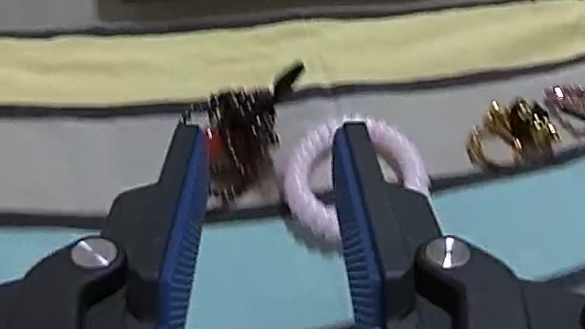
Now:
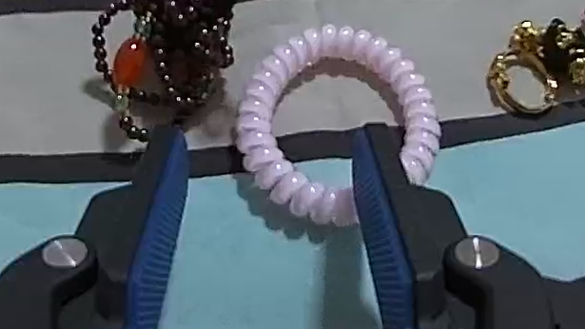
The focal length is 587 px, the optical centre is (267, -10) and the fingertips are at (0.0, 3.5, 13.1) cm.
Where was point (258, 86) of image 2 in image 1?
[297, 158]
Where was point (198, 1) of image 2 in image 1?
[253, 102]
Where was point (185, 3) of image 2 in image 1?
[244, 103]
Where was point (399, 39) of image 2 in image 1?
[398, 123]
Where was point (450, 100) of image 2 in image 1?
[436, 162]
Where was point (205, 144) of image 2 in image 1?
[261, 200]
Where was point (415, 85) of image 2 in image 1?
[409, 153]
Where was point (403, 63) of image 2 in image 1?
[401, 138]
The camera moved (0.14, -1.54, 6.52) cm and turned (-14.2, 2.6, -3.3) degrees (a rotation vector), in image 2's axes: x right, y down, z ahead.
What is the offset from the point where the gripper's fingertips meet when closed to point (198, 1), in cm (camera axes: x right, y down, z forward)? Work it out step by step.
In image 1: (253, 102)
Lens distortion: small
With the camera's turn undone = (253, 102) rotated by (14.2, -2.6, 3.3) degrees = (224, -46)
Shift in y = -46 - 1 = -47 px
Pixels from centre = -46 - (-10) = -36 px
Depth = (focal length · move down - pixels from centre · move ahead) / shift = (587 · (-1.54) - (-36) · 6.52) / (-47) = (-903.98 - (-234.72)) / (-47) = -669.26 / (-47) = 14.2 cm
Right of the camera = (x - centre x) · depth / focal length = (198 - 267) · 14.2 / 587 = -1.7 cm
Down from the camera = (y - centre y) · depth / focal length = (1 - (-10)) · 14.2 / 587 = 0.3 cm
Offset = (right, down, depth) - fingertips = (-1.7, 0.3, 14.2) - (0.0, 3.5, 13.1) = (-1.7, -3.2, 1.1) cm
Would closing now pinch that exact spot? no
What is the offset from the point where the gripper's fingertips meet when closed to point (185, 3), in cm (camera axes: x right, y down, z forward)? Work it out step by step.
In image 1: (244, 103)
Lens distortion: small
With the camera's turn undone = (244, 103) rotated by (14.2, -2.6, 3.3) degrees = (216, -46)
Shift in y = -46 - 3 = -49 px
Pixels from centre = -46 - (-10) = -36 px
Depth = (focal length · move down - pixels from centre · move ahead) / shift = (587 · (-1.54) - (-36) · 6.52) / (-49) = (-903.98 - (-234.72)) / (-49) = -669.26 / (-49) = 13.7 cm
Right of the camera = (x - centre x) · depth / focal length = (185 - 267) · 13.7 / 587 = -1.9 cm
Down from the camera = (y - centre y) · depth / focal length = (3 - (-10)) · 13.7 / 587 = 0.3 cm
Offset = (right, down, depth) - fingertips = (-1.9, 0.3, 13.7) - (0.0, 3.5, 13.1) = (-1.9, -3.2, 0.6) cm
Would closing now pinch that exact spot? no
